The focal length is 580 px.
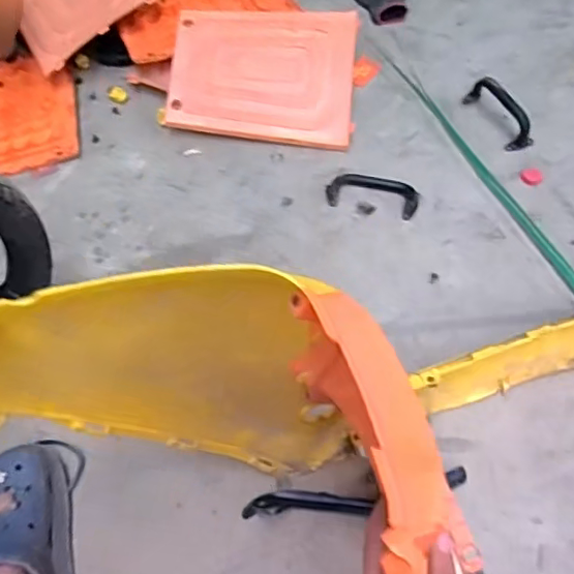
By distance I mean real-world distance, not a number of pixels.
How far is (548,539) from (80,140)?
38.24 inches

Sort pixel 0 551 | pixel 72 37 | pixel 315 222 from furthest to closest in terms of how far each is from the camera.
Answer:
pixel 72 37
pixel 315 222
pixel 0 551

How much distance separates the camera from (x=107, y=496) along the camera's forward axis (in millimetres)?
742

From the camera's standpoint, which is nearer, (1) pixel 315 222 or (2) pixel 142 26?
(1) pixel 315 222

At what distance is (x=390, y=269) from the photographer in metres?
0.90

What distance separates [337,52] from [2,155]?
62.9 centimetres

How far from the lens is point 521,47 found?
1.14 m

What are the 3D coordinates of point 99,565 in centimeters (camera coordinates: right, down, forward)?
(-22.7, 33.7, 70.3)

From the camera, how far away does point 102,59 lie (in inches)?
46.20

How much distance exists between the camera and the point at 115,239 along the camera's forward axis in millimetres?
951

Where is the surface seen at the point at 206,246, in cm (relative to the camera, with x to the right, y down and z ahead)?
(-13.1, -6.5, 94.3)

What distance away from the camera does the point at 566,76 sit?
1.11 m

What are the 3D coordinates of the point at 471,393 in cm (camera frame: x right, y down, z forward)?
(24.7, 14.3, 77.5)

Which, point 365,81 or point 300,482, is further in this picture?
point 365,81

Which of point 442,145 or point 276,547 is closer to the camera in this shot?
point 276,547

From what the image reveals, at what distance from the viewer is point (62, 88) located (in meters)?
1.11

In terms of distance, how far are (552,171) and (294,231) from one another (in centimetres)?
45.1

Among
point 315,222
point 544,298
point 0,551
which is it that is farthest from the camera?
point 315,222

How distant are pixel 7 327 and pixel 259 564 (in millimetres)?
432

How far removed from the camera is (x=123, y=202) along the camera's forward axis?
1.00 m

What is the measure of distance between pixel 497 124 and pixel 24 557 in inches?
38.70

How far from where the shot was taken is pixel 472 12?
1.19 metres

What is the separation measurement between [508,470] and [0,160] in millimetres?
962
